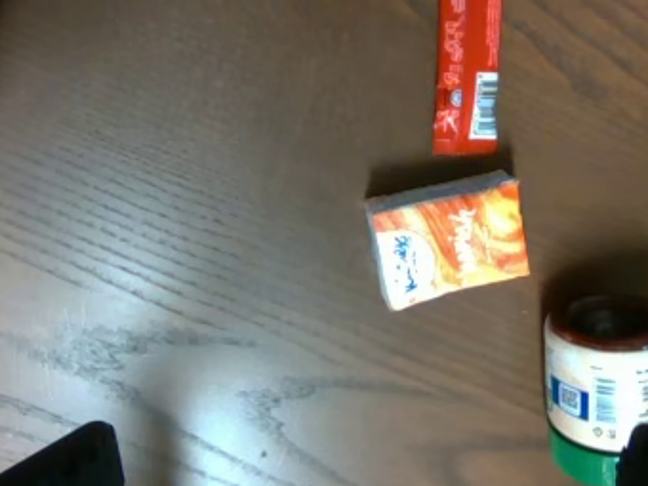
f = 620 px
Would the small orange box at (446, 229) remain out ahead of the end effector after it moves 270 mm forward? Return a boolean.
false
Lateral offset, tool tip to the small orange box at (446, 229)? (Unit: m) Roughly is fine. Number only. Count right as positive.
0.04
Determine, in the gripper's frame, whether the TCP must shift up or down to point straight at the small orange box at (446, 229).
down
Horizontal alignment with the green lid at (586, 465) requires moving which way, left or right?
right
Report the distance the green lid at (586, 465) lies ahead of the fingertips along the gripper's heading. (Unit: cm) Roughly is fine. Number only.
17
